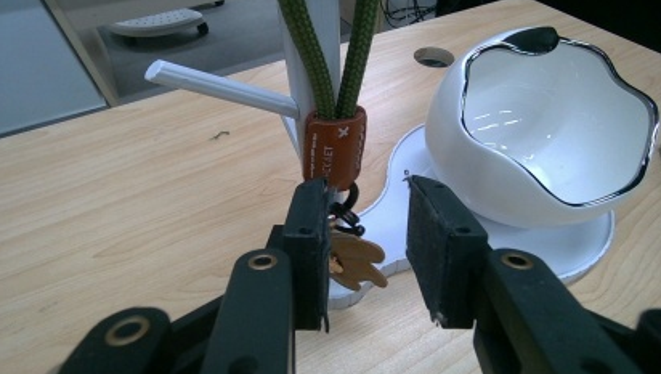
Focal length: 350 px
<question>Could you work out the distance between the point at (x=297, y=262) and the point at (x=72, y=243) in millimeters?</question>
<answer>258</answer>
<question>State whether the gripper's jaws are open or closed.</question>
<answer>The gripper's jaws are open.</answer>
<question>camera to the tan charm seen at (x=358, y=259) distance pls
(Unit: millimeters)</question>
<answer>179</answer>
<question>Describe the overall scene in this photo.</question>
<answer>A dark two-fingered gripper reaches over a light wooden desk towards a green cord strap with a brown tag and a tan charm, hanging on a white stand. To the right is a white bowl with a wavy, silver-trimmed rim. Part of an office floor and the base of a wheeled chair can be seen in the background.</answer>
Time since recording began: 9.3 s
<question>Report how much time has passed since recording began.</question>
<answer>9.3 seconds have passed since recording began.</answer>
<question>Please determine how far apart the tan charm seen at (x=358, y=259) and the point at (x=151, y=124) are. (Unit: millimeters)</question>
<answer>273</answer>
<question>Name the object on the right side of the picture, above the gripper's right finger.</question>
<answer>It is a white bowl with a wavy, silver-coloured rim.</answer>
